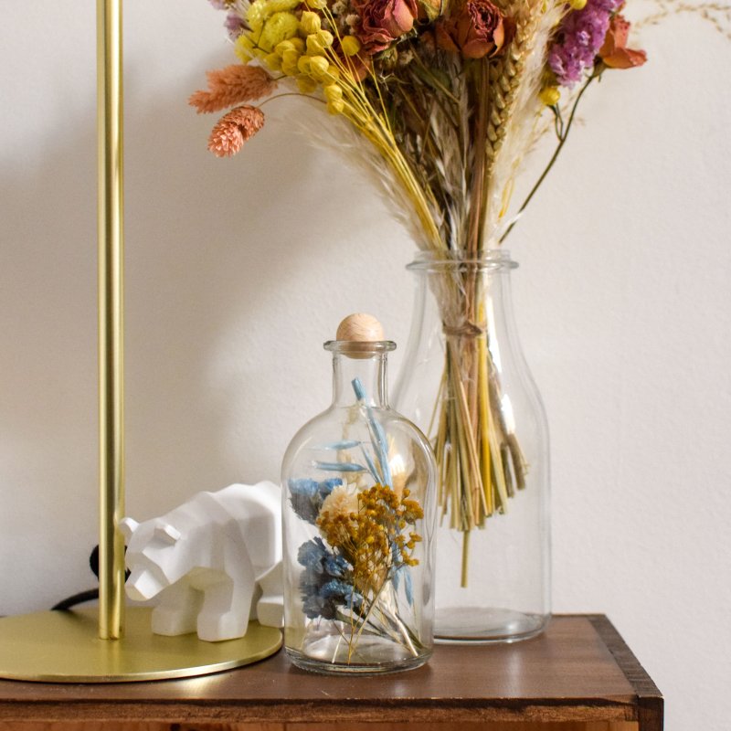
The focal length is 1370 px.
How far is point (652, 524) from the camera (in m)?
0.83
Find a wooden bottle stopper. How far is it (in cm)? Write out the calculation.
Pixel: (360, 329)
Edges: (337, 328), (382, 329)
Size in pixels = √((382 - 337)² + (329 - 328)²) = 45 px
Real size ≈ 2.3 cm
Depth = focal length × real size / size in pixels = 1370 × 2.3 / 45 = 70.0 cm
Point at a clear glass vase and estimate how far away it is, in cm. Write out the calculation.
Pixel: (479, 448)
Edges: (457, 253), (503, 640)
Size in pixels = √((503 - 457)² + (640 - 253)²) = 390 px
Real size ≈ 21.4 cm
Depth = focal length × real size / size in pixels = 1370 × 21.4 / 390 = 75.2 cm
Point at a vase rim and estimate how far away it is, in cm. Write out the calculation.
Pixel: (462, 259)
Edges: (407, 264), (516, 261)
Size in pixels = √((516 - 407)² + (264 - 261)²) = 109 px
Real size ≈ 6.0 cm
Depth = focal length × real size / size in pixels = 1370 × 6.0 / 109 = 75.4 cm
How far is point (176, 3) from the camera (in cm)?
85.0
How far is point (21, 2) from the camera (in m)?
0.85
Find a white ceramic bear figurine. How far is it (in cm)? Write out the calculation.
Pixel: (207, 560)
Edges: (153, 611), (280, 500)
Size in pixels = √((280 - 153)² + (611 - 500)²) = 169 px
Real size ≈ 9.0 cm
Depth = focal length × real size / size in pixels = 1370 × 9.0 / 169 = 73.0 cm
